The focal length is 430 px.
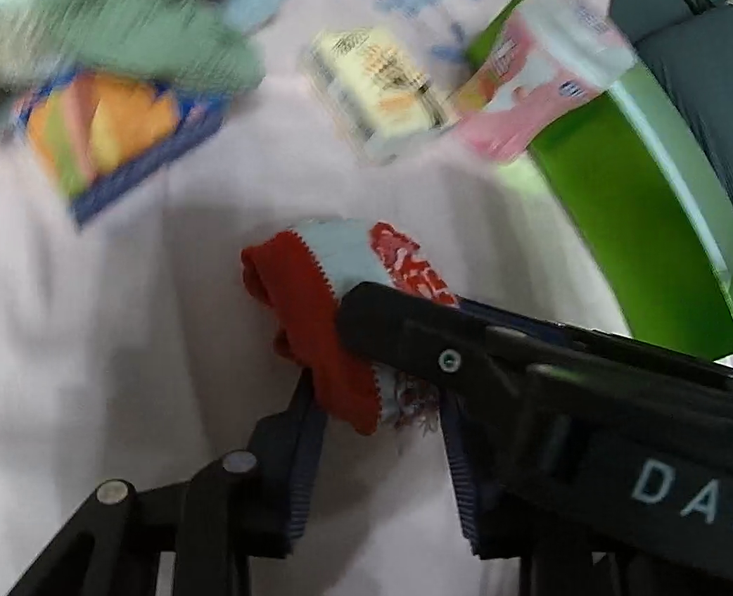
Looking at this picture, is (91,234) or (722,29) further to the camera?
(722,29)

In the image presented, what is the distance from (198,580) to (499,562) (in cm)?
14.5

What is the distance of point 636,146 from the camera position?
198 mm

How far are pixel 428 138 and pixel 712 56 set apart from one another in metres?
0.861

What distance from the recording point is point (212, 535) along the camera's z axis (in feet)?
0.199

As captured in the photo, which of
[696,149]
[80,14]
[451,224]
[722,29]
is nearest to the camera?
[80,14]

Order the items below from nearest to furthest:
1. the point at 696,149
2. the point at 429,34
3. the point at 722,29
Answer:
the point at 429,34 → the point at 696,149 → the point at 722,29

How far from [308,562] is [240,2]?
240mm

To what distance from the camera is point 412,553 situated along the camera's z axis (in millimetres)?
138

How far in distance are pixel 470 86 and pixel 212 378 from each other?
20.3 centimetres

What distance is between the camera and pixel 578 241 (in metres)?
0.249

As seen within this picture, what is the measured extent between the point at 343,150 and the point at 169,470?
151 millimetres

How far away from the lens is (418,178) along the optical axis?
0.205 meters

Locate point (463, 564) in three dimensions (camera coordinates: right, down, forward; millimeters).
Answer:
(37, 106, 144)

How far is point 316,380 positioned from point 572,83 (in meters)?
0.178

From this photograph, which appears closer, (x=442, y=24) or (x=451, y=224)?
(x=451, y=224)

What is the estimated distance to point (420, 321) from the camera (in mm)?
94

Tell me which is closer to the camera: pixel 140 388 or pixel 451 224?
pixel 140 388

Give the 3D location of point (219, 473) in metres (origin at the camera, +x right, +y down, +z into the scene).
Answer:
(-0.029, 0.034, 0.076)

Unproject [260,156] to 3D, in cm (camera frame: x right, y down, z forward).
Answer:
(-4.5, -5.8, 16.9)

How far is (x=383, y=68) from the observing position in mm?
187

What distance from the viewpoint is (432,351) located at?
8.9cm

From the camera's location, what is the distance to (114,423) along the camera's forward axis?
0.112 metres
